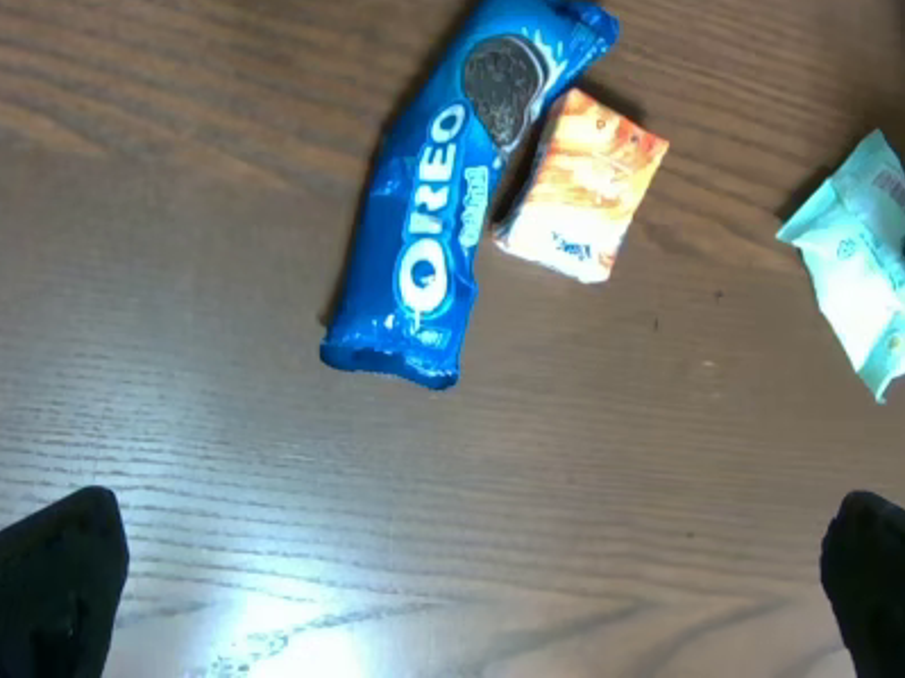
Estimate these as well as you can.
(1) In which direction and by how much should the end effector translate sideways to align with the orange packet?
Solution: 5.4 cm to the right
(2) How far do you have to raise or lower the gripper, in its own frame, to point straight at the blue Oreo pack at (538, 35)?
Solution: 2.6 cm up
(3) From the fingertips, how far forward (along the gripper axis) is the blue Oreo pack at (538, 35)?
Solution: 24.8 cm
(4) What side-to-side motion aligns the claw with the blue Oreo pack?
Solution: 2.8 cm to the right
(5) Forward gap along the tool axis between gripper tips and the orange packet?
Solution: 23.4 cm
